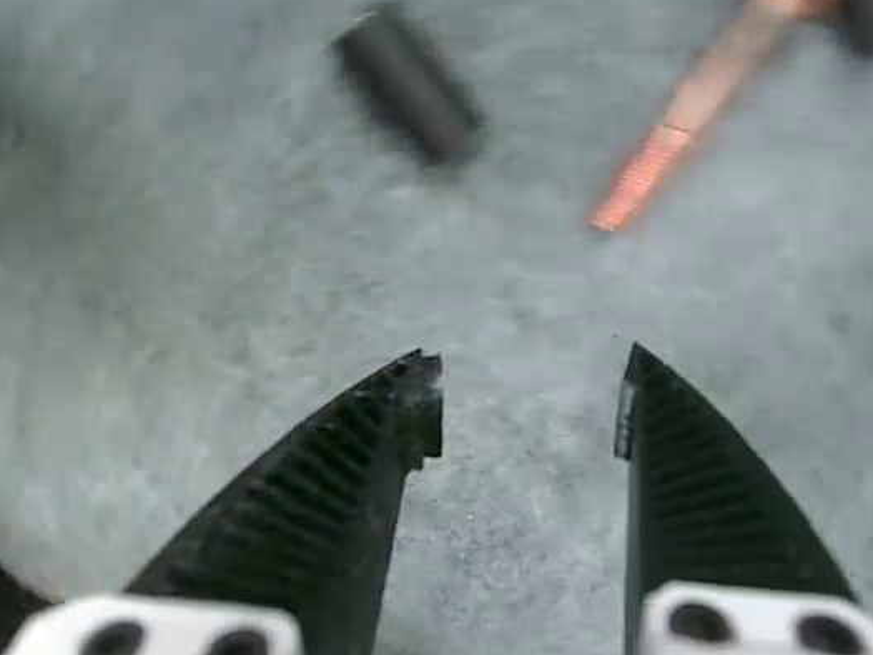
Prompt: How wide does the hand have to open to take the sleeve, in m? A rough figure will do.
Response: 0.02

Prompt: How long is the sleeve please, in m? A rough figure will do.
Response: 0.04

Prompt: The bolt at (704,85) from the sleeve at (408,83), distance, in m? A rough figure will do.
Response: 0.07

Prompt: Please report the distance between the lens and the bolt. In m, please. A rough figure will do.
Response: 0.17

